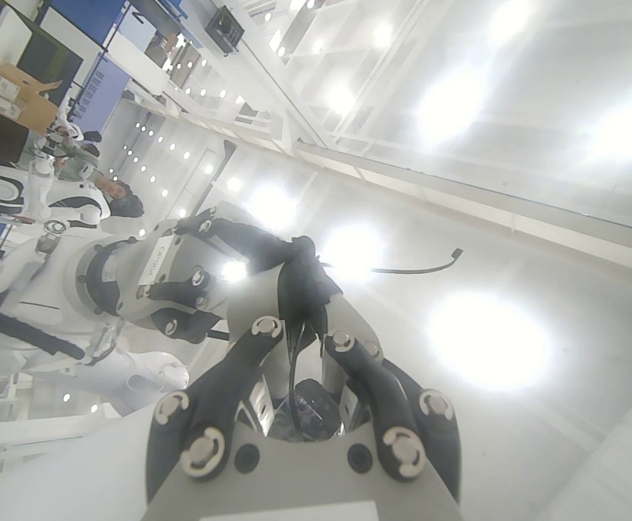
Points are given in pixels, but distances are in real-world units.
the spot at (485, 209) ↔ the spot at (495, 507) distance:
4.3 m.
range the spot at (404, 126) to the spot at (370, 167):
0.9 m.
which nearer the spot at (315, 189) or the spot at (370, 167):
The spot at (370, 167).
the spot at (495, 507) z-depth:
3.6 m.
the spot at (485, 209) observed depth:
4.0 m.
